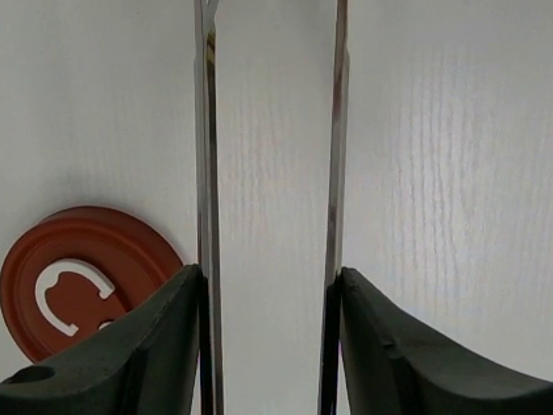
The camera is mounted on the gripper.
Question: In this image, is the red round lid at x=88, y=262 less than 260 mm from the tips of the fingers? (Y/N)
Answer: Y

